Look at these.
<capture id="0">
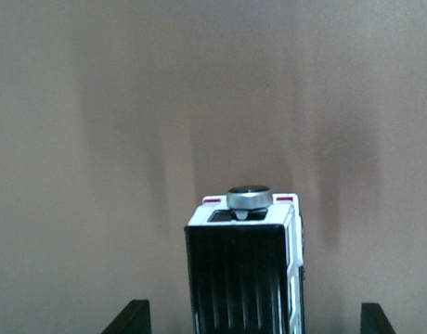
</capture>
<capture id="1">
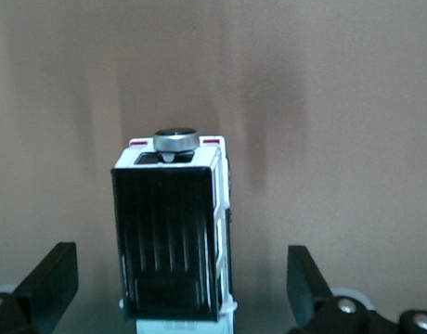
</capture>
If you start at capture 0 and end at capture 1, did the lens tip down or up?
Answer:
down
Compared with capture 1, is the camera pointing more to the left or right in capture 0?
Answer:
left
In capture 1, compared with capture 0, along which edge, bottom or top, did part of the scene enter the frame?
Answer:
bottom
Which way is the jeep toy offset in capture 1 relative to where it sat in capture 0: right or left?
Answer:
left
